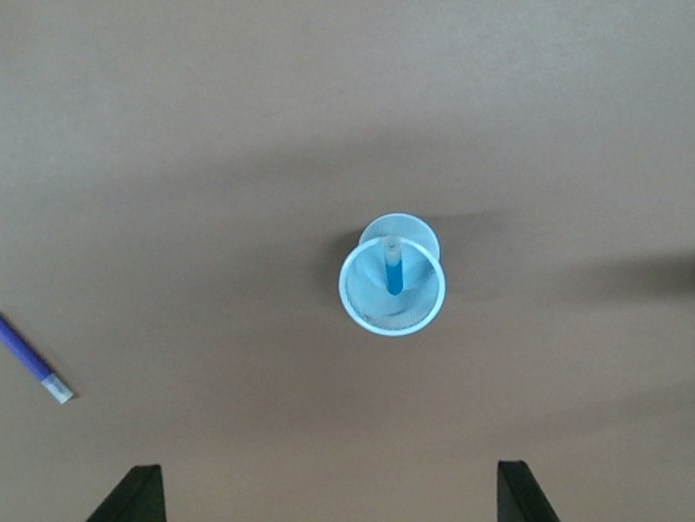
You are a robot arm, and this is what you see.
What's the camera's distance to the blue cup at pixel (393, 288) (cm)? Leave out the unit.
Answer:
56.3
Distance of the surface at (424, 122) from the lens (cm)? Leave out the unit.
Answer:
52.7
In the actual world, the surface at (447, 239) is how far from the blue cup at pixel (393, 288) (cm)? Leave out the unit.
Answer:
7.3
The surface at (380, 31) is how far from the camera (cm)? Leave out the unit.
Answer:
50.9
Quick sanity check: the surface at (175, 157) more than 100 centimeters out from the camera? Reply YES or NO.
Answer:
NO
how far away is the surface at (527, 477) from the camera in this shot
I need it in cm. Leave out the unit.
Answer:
13.4
